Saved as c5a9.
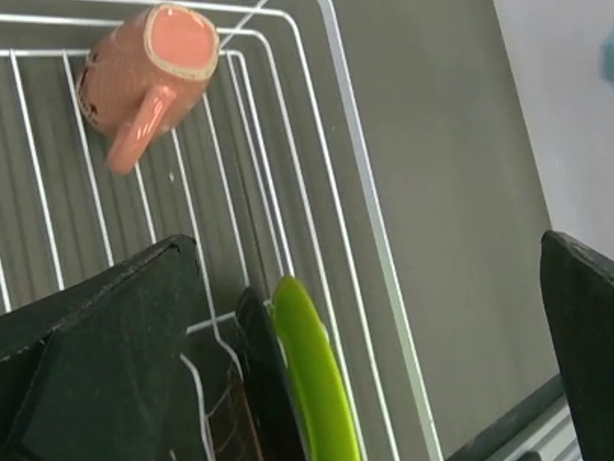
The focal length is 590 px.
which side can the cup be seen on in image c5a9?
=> left
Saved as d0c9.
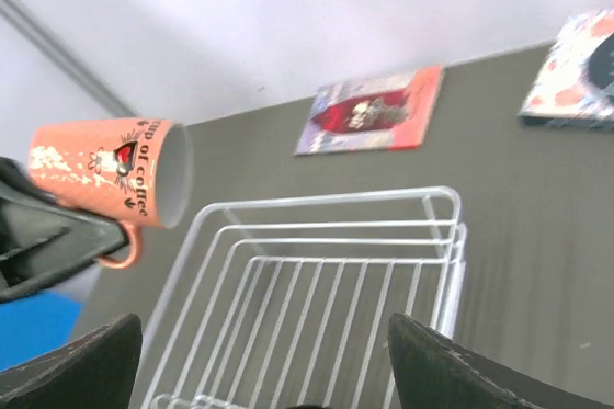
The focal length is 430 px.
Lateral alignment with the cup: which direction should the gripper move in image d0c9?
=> left
